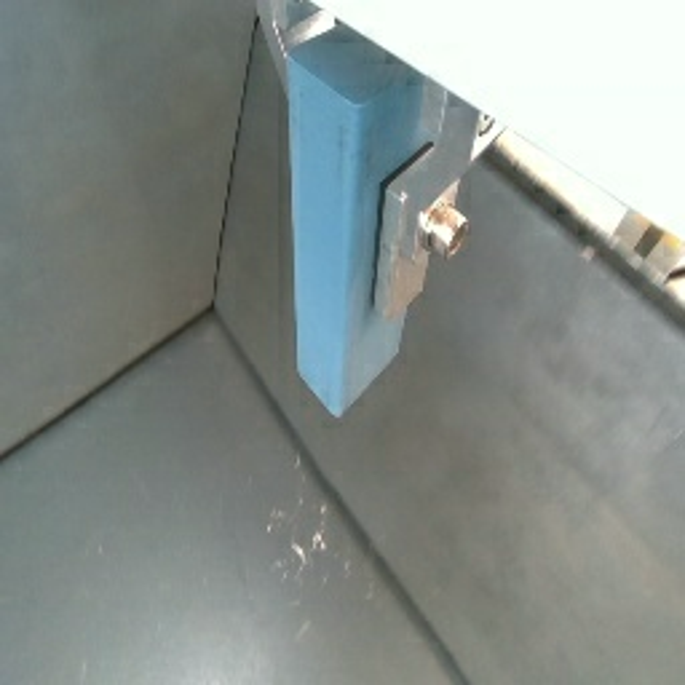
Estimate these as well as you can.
Comparing pixel (x=664, y=616) with pixel (x=501, y=57), the nearer to the camera is pixel (x=501, y=57).
Comparing pixel (x=260, y=49) with pixel (x=38, y=239), the nearer to the camera is pixel (x=38, y=239).
Ranking pixel (x=675, y=338) and pixel (x=317, y=434) by depth, the farther comes out as pixel (x=317, y=434).
The camera is separated from pixel (x=295, y=584) by 0.29 m.
Taking depth into account, pixel (x=664, y=616) and pixel (x=295, y=584) are 0.21 m apart.
distance from pixel (x=260, y=49) to pixel (x=38, y=239) is roughly 0.21 m
A string stretched from pixel (x=317, y=434) to pixel (x=675, y=338) would measure 0.23 m.
